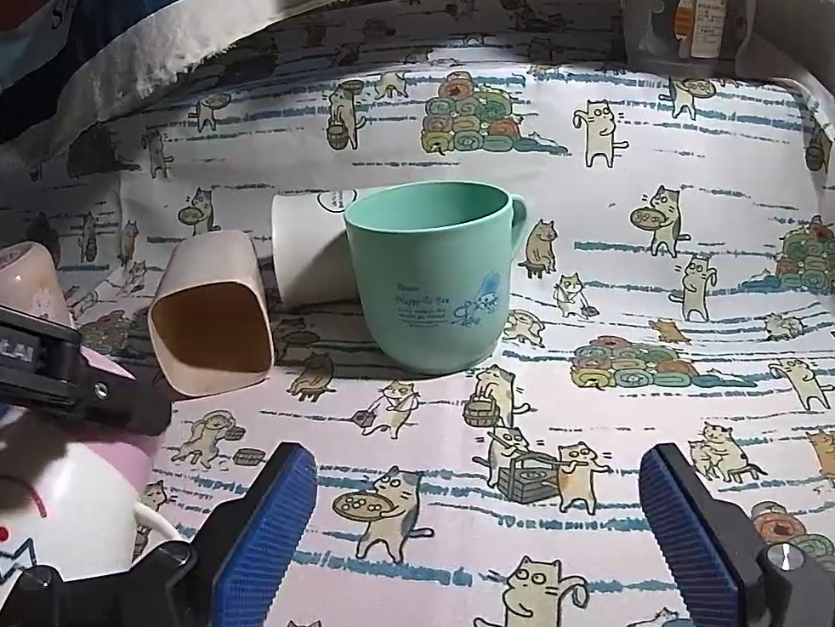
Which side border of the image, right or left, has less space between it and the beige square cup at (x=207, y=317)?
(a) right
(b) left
b
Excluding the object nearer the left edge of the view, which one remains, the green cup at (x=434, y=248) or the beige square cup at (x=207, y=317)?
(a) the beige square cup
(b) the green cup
b
